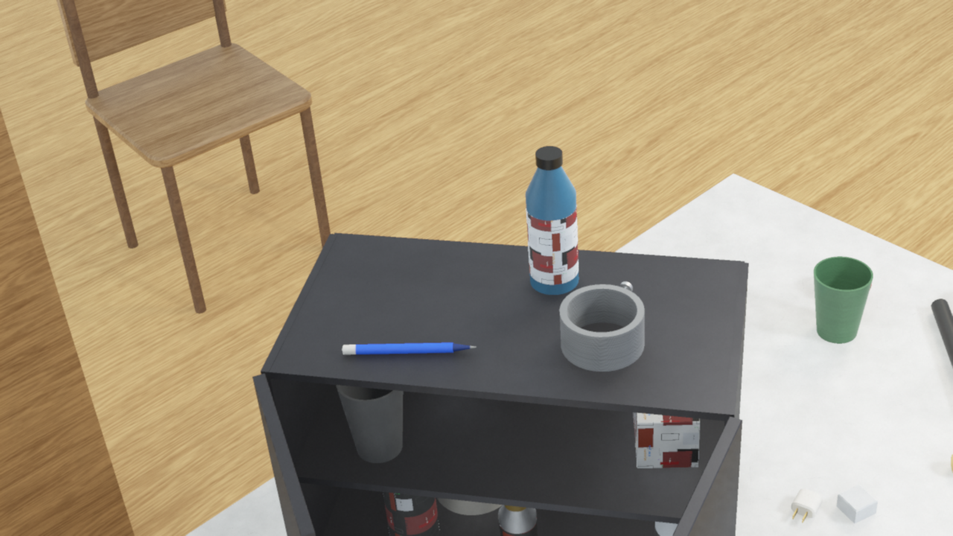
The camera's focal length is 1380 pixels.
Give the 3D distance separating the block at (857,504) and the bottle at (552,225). ~0.55 m
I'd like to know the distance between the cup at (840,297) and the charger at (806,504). ~0.34 m
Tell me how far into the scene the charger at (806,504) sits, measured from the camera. ~1.73 m
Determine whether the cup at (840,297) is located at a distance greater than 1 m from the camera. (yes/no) yes
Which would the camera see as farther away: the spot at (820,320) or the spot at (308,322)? the spot at (820,320)
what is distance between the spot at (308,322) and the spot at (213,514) ~1.44 m
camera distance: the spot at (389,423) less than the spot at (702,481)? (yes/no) no
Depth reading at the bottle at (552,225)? ~1.54 m
